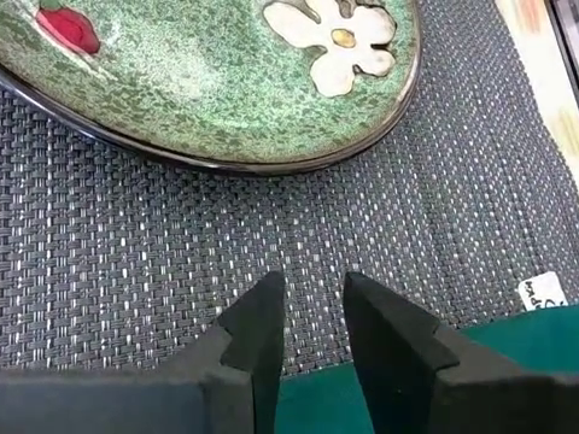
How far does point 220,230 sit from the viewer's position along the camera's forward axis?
0.482 feet

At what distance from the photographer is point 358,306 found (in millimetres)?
92

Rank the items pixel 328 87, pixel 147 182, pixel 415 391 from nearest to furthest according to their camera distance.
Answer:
pixel 415 391, pixel 147 182, pixel 328 87

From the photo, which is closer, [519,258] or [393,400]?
[393,400]

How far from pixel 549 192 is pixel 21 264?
0.283 metres

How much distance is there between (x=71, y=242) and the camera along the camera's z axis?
0.124m

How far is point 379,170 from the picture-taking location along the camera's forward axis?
19.2 cm

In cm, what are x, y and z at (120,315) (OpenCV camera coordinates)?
(-5.4, 3.1, 12.2)

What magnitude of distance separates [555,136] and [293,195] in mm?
219

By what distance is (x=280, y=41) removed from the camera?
0.185m

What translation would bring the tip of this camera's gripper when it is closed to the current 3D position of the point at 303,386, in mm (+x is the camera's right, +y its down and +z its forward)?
(-2, 40, 29)

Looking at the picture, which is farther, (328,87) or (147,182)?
(328,87)

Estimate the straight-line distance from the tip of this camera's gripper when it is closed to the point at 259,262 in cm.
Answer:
4.3

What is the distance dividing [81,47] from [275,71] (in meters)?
0.079

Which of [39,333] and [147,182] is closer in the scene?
[39,333]

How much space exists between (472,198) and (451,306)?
0.067 m

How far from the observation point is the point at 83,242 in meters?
0.125

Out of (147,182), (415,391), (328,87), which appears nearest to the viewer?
(415,391)

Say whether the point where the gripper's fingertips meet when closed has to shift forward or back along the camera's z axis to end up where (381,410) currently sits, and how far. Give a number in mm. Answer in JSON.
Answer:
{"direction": "back", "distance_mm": 30}

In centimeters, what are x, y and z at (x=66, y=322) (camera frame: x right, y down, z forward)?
(-6.8, 3.2, 11.6)

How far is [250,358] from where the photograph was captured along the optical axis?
60mm

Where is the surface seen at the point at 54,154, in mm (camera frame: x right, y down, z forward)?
(-81, -21, 131)

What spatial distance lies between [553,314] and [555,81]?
7.98 inches

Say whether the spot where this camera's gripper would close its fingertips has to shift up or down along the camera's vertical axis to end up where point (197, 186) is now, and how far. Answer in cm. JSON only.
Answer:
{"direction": "up", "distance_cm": 3.2}

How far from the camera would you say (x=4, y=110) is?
0.129 metres

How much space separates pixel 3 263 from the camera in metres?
0.114

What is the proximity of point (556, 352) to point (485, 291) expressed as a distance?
40 millimetres
